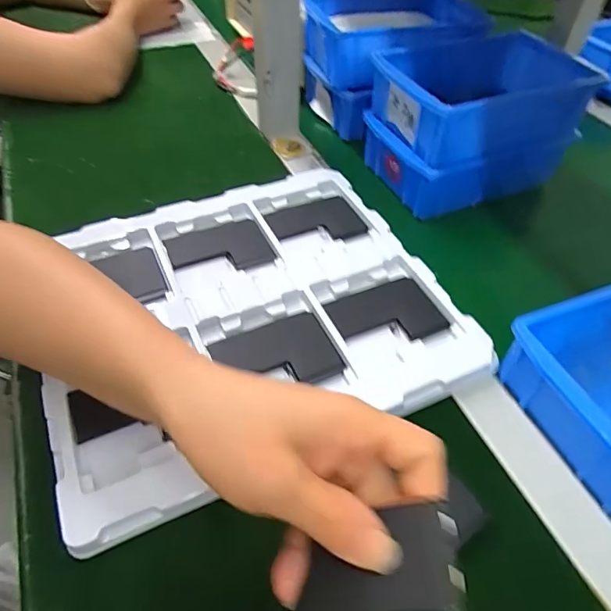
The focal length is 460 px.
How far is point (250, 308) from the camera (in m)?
0.38
